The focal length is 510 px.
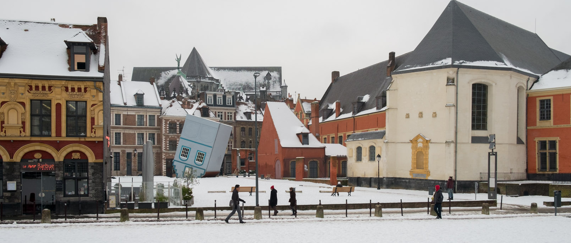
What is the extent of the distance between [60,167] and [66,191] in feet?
4.06

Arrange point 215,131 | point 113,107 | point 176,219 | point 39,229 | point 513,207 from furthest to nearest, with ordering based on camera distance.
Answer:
1. point 113,107
2. point 215,131
3. point 513,207
4. point 176,219
5. point 39,229

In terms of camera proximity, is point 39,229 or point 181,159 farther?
point 181,159

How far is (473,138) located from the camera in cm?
3855

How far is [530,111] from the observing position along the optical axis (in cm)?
4006

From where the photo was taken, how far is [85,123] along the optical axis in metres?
25.3

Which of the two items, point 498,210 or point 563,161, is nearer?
point 498,210

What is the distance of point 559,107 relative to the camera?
38184 mm

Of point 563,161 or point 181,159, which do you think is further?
point 181,159

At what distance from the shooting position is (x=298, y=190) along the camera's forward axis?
1466 inches

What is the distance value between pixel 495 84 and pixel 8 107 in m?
32.4

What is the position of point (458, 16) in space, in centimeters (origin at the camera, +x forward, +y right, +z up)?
(4206, 1416, 858)

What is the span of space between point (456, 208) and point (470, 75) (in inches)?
553

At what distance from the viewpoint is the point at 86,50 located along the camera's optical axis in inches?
1001

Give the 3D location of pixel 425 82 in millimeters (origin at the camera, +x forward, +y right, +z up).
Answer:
(40144, 10934, 3031)

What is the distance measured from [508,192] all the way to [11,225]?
98.5 ft

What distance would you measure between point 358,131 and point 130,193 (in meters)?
31.5

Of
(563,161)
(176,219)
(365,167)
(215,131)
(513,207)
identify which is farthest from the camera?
(215,131)

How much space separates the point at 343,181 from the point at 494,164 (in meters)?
13.4

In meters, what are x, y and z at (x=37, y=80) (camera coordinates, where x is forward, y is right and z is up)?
(24.72, -11.94, 1.96)

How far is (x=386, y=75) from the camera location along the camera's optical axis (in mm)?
55322

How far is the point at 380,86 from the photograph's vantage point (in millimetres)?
53888

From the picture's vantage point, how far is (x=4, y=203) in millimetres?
24166
